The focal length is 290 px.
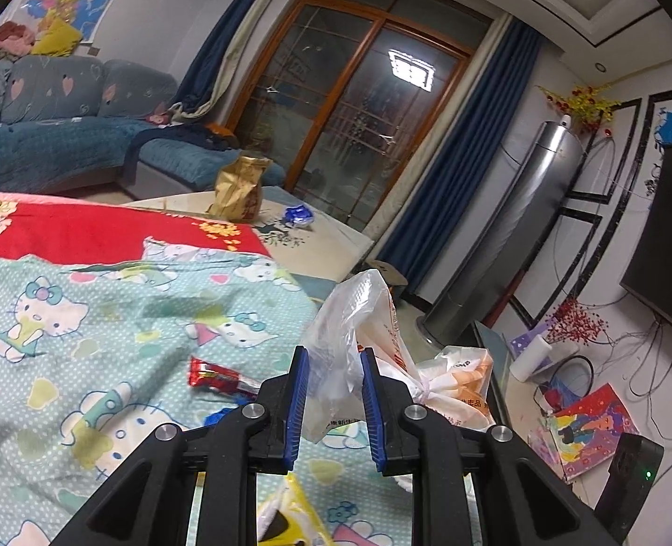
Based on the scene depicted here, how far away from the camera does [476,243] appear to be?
180.7cm

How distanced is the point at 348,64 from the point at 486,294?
83.49 inches

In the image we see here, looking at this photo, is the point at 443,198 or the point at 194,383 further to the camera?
the point at 443,198

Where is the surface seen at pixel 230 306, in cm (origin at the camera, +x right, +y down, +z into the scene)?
(-13.7, 4.3, 35.6)

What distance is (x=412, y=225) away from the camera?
2021mm

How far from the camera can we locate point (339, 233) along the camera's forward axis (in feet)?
4.924

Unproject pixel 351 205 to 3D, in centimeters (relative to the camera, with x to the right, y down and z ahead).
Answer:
(13.2, -59.0, 245.1)

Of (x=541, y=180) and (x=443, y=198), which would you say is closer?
(x=541, y=180)

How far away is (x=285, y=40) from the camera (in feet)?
6.601

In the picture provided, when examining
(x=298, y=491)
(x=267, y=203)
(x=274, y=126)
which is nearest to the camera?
(x=298, y=491)

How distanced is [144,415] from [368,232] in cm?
199.9

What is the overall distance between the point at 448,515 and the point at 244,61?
2.943 m

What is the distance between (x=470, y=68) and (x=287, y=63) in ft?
5.189

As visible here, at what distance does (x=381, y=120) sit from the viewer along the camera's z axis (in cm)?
217.4

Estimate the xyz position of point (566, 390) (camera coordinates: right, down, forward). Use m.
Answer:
(0.959, 0.472, 0.827)

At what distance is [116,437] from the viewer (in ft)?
0.489

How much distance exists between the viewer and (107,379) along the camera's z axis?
0.574 ft

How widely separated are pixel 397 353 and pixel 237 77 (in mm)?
2839

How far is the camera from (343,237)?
1460 mm

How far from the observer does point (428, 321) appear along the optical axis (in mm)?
1955

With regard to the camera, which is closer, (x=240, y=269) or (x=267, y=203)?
(x=240, y=269)

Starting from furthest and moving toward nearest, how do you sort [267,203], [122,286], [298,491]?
1. [267,203]
2. [122,286]
3. [298,491]

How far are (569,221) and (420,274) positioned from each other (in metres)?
1.211
